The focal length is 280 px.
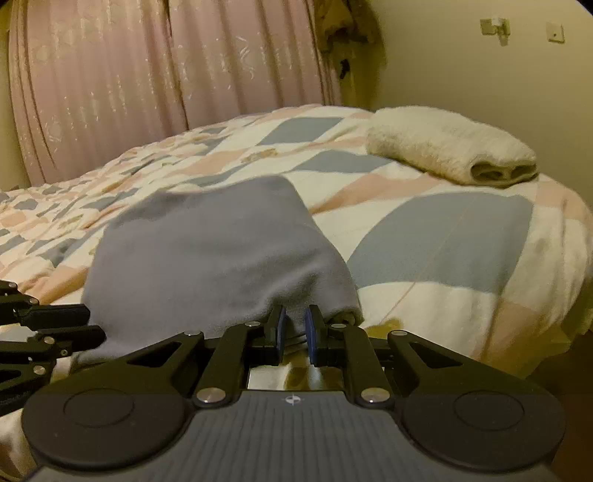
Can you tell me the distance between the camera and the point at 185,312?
15.0cm

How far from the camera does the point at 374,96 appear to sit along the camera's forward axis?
1.93 m

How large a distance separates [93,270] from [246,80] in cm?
194.1

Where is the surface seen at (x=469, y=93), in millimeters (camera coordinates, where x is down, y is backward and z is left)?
(-858, -1086, -945)

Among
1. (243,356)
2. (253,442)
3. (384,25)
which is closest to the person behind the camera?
(253,442)

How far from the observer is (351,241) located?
205 mm

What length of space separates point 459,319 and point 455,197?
0.13m

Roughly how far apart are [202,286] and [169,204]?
0.481 ft

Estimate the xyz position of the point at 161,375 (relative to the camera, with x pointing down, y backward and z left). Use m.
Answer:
(0.032, -0.060, 0.034)

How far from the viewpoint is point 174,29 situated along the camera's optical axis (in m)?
1.32

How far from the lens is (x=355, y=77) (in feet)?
5.80

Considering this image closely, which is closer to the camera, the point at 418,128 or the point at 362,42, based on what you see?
the point at 418,128

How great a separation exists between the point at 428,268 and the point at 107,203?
0.69m

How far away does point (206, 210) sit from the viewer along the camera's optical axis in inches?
9.71

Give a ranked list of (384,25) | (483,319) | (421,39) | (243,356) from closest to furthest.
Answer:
(243,356) < (483,319) < (421,39) < (384,25)

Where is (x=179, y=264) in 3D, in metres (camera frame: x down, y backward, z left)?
(0.009, -0.193, 0.085)

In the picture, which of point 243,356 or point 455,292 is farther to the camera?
point 455,292

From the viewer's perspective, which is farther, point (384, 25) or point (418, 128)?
point (384, 25)

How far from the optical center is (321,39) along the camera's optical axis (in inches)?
60.35

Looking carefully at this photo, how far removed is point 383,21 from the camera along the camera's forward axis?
1.40 m

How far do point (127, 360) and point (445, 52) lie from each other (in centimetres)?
180.1

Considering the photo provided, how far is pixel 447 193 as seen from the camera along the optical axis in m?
0.23

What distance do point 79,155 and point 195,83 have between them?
1056mm
